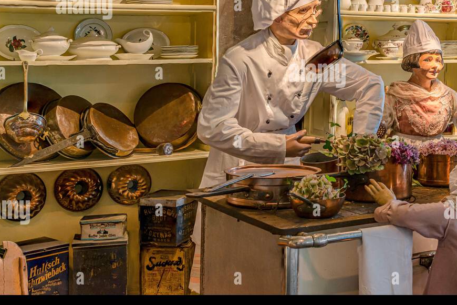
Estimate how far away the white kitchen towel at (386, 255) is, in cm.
261.3
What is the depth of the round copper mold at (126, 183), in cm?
443.8
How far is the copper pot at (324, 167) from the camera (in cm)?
295.5
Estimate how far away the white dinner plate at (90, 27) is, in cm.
430.9
